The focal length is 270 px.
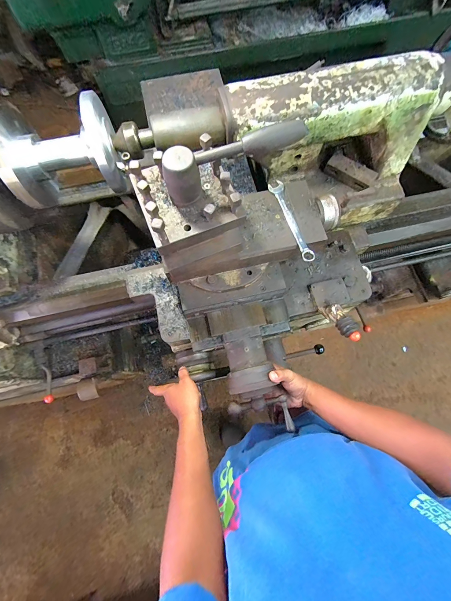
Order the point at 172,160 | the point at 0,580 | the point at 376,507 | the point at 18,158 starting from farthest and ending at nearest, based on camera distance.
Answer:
1. the point at 0,580
2. the point at 18,158
3. the point at 172,160
4. the point at 376,507

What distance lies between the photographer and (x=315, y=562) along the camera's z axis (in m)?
0.236

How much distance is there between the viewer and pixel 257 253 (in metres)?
0.505

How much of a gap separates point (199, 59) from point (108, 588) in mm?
2793

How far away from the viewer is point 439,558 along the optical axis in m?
0.204

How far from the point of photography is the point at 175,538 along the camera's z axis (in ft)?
1.279

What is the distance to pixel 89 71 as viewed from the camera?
1502 mm

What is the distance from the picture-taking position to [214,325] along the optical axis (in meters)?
0.566

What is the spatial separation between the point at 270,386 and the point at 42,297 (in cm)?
57.2

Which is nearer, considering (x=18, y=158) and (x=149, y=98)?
(x=18, y=158)

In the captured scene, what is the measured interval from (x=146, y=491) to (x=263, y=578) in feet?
4.312

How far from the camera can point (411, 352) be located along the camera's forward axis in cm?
148.4

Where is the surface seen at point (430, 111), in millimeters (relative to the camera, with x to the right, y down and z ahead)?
(399, -368, 522)

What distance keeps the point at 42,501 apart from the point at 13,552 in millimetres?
262

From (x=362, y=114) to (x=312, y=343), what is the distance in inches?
44.69

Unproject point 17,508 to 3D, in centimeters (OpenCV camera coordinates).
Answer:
(-101.6, 102.0, 131.7)

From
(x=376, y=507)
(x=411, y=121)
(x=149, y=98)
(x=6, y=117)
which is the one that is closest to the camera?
(x=376, y=507)

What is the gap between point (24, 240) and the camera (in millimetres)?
723

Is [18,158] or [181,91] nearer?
[18,158]

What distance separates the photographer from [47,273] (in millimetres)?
797

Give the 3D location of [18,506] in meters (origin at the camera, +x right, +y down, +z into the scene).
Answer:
(-1.014, 1.010, 1.320)

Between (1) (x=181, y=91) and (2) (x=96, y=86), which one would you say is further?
(2) (x=96, y=86)

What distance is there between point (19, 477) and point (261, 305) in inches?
62.90
